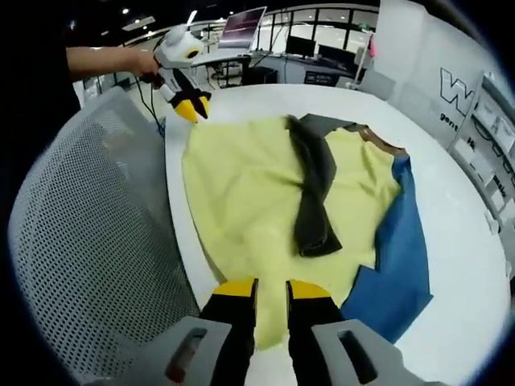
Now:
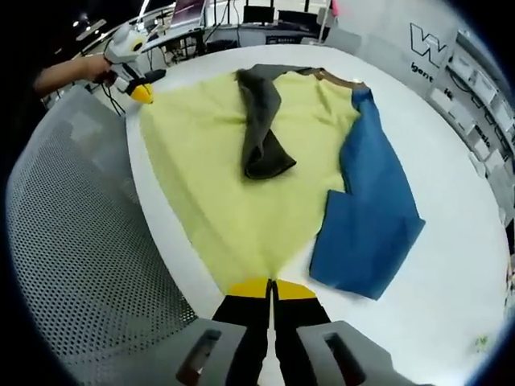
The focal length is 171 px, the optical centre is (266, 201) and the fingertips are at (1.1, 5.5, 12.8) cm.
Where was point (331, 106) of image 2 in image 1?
[376, 176]
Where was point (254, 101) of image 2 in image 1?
[313, 169]
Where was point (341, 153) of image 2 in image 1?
[378, 230]
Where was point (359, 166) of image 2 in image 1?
[391, 245]
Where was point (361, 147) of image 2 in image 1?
[397, 227]
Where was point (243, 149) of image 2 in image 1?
[297, 221]
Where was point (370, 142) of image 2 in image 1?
[404, 220]
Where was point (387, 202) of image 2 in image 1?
[406, 276]
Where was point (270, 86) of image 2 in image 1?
[327, 150]
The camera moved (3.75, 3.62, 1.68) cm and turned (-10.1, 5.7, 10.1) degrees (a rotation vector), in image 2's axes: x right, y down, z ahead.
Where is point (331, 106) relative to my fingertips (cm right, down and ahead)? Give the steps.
Same point in image 1: (376, 176)
Lens distortion: too large to triangulate
Estimated depth: about 22.6 cm
Right of the camera: about 10.2 cm
Down from the camera: about -15.0 cm
From the fingertips = (right, down, depth) - fingertips = (10.2, -15.0, 22.6) - (1.1, 5.5, 12.8) = (9.1, -20.5, 9.8) cm
Between the fingers? no
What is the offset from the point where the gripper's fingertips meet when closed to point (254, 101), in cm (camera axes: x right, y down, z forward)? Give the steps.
Same point in image 1: (313, 169)
Lens distortion: too large to triangulate
Estimated depth: about 20.6 cm
Right of the camera: about -1.7 cm
Down from the camera: about -13.7 cm
From the fingertips = (right, down, depth) - fingertips = (-1.7, -13.7, 20.6) - (1.1, 5.5, 12.8) = (-2.8, -19.2, 7.8) cm
Between the fingers? no
